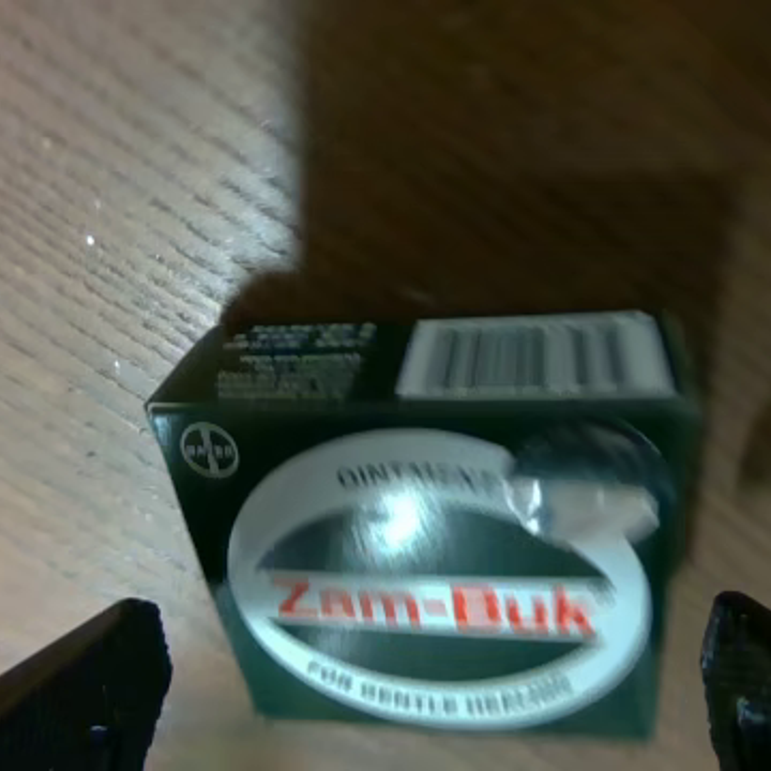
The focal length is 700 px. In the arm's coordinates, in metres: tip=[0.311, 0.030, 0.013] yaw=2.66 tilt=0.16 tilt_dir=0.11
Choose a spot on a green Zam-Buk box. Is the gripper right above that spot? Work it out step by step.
Green Zam-Buk box: pixel (433, 467)
Going straight down, the gripper lands at: (409, 627)
Gap right in the image ≈ 0.002 m
Gap up in the image ≈ 0.028 m
Image right, in the arm's axes = (cos(yaw), sin(yaw)) = (cos(2.66), sin(2.66)) = (-0.886, 0.463)
Image up, in the arm's axes = (-sin(yaw), cos(yaw)) = (-0.463, -0.886)
Move = gap right * image right + gap up * image up = 0.002 * (-0.886, 0.463) + 0.028 * (-0.463, -0.886) = (-0.015, -0.024) m
New position = tip + move = (0.311, 0.030) + (-0.015, -0.024) = (0.296, 0.006) m
Length of the move = sqrt((-0.015)^2 + (-0.024)^2) = 0.028 m
Lined up (within 0.02 m)? 0.028 >= 0.02, so no
